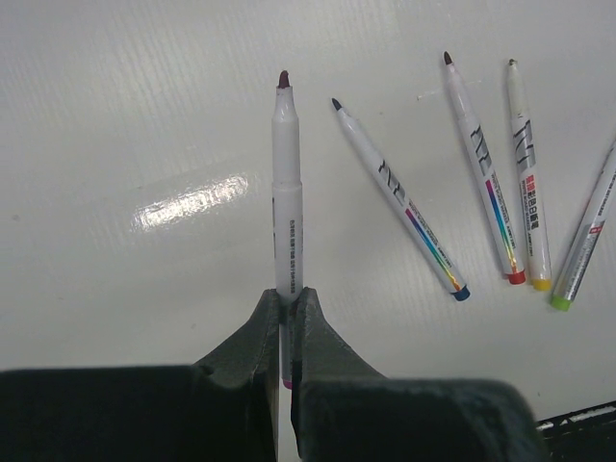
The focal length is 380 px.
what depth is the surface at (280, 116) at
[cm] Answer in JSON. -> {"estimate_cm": 10.8}
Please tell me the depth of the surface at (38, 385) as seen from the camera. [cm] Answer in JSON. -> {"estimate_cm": 3.4}
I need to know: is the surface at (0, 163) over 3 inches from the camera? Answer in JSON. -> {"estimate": true}
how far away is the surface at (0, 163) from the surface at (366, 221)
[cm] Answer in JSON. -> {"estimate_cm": 20.9}
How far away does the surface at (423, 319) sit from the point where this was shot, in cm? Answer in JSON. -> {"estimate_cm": 22.4}
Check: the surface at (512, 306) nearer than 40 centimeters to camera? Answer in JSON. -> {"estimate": true}
